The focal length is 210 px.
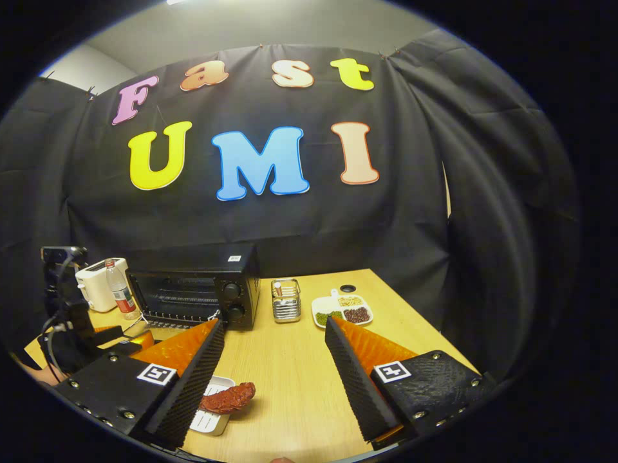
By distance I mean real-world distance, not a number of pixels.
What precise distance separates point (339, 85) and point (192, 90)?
654 mm

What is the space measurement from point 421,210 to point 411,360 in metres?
0.863

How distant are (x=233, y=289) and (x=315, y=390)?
288 millimetres

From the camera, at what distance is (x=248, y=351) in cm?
36.4

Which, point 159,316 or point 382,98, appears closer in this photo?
point 159,316

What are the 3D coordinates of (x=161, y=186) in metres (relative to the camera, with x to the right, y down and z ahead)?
(-0.572, -0.209, 0.649)

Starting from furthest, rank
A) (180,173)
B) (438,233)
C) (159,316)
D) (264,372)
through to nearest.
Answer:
(438,233)
(180,173)
(159,316)
(264,372)

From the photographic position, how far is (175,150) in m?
0.634

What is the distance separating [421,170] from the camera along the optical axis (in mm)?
774

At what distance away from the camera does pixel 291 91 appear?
0.676 meters

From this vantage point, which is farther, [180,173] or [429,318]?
[429,318]

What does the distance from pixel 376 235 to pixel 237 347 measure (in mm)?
665

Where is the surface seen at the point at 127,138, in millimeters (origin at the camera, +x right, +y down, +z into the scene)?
(-785, -499, 565)

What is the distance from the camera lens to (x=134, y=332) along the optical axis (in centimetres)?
34.1

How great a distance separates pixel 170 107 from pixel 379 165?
3.062ft

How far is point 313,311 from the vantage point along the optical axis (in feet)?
1.656

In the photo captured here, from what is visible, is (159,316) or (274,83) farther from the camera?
(274,83)

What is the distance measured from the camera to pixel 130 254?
2.152 ft

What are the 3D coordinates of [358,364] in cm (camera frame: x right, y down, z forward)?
(2.8, 7.3, 8.1)

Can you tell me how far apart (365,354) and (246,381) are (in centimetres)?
32.6

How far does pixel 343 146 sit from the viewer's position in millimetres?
738

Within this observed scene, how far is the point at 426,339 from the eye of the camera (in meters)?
0.348

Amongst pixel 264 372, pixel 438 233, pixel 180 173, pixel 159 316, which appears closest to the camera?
pixel 264 372
